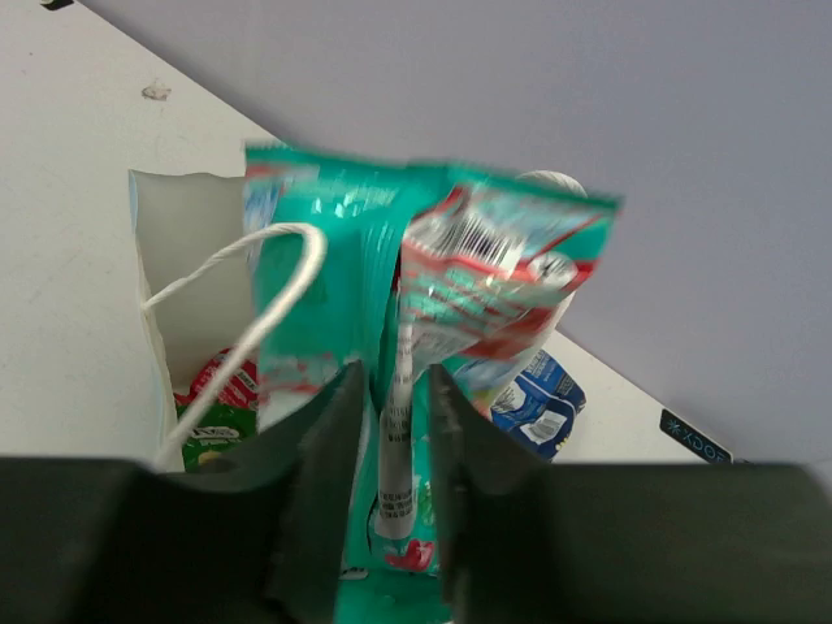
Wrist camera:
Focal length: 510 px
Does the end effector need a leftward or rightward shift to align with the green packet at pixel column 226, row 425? Left
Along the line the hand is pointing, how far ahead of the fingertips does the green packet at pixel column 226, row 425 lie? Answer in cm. 9.3 cm
